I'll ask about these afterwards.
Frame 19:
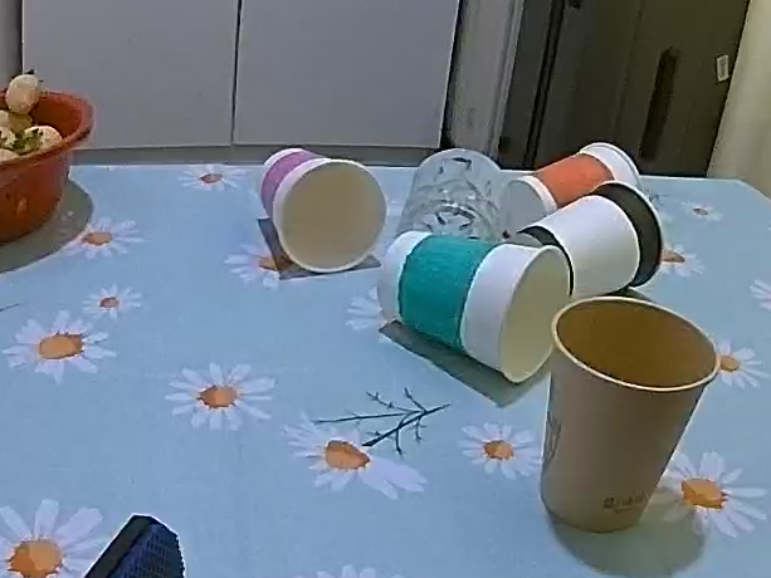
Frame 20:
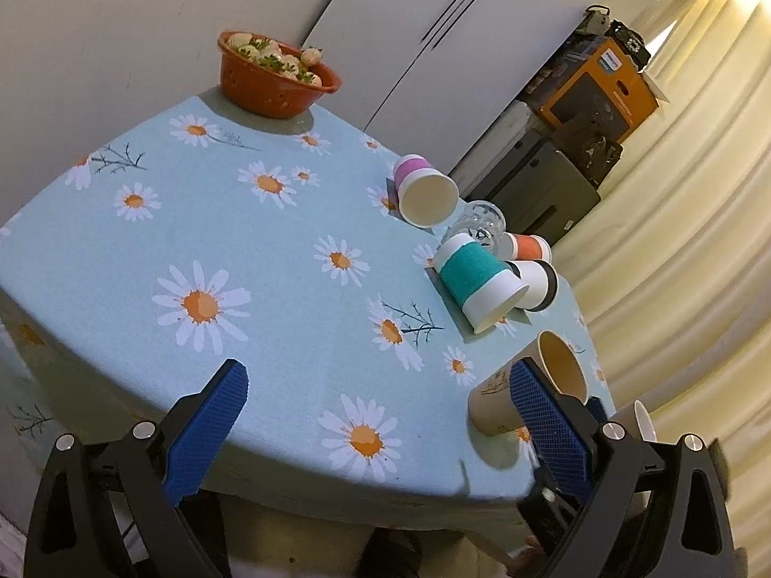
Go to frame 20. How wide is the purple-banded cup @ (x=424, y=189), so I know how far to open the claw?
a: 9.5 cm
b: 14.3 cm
a
